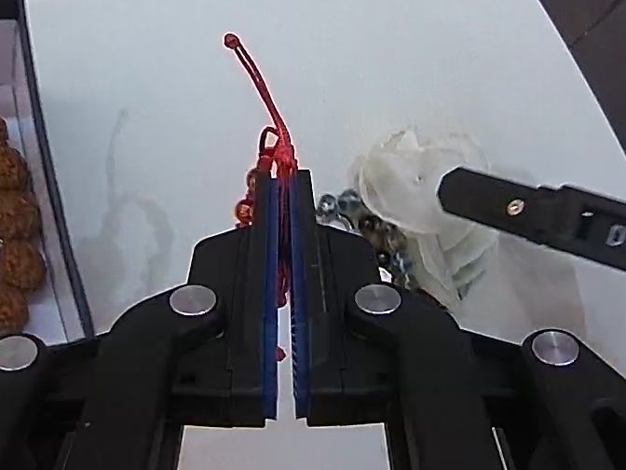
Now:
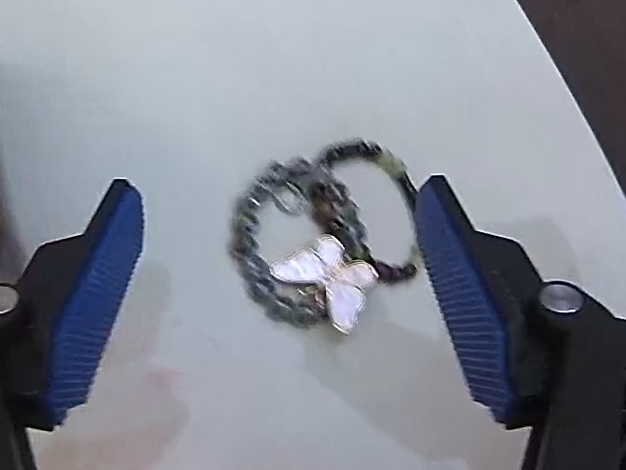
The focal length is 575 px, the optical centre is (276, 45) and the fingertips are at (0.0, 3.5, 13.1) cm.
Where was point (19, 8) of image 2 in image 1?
[60, 32]
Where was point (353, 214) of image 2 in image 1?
[403, 246]
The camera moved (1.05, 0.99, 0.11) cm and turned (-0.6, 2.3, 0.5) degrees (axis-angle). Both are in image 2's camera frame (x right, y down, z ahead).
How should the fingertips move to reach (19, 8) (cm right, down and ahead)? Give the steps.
In image 1: (60, 32)
Lens distortion: too large to triangulate
Estimated depth ≈ 23.7 cm
Right of the camera ≈ -11.4 cm
Down from the camera ≈ -1.6 cm
Offset = (right, down, depth) − fingertips = (-11.4, -1.6, 23.7) − (0.0, 3.5, 13.1) = (-11.4, -5.1, 10.6) cm
Would the fingertips close on that exact spot? no
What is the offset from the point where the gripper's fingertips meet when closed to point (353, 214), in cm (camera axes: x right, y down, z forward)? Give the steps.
In image 1: (403, 246)
Lens distortion: too large to triangulate
Estimated depth ≈ 23.6 cm
Right of the camera ≈ 3.3 cm
Down from the camera ≈ 7.2 cm
Offset = (right, down, depth) − fingertips = (3.3, 7.2, 23.6) − (0.0, 3.5, 13.1) = (3.3, 3.7, 10.5) cm
Would the fingertips close on that exact spot? no
